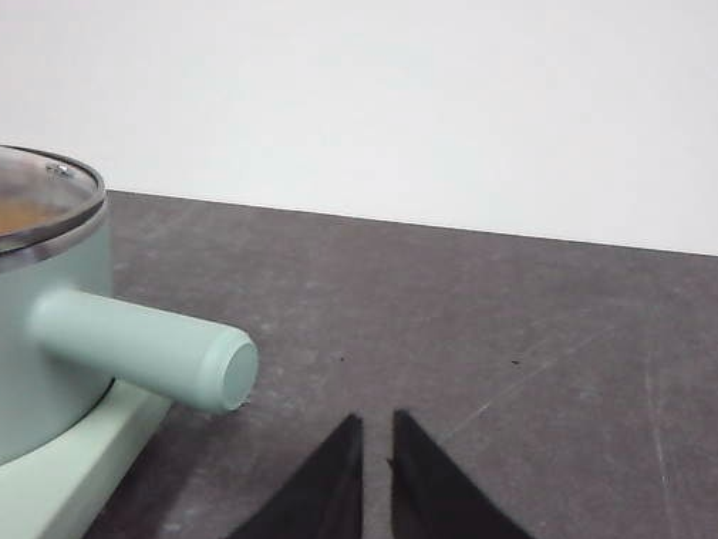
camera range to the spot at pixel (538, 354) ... 48.3 centimetres
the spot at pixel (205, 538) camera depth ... 29.9 centimetres
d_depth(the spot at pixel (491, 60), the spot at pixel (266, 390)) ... 26.6 centimetres
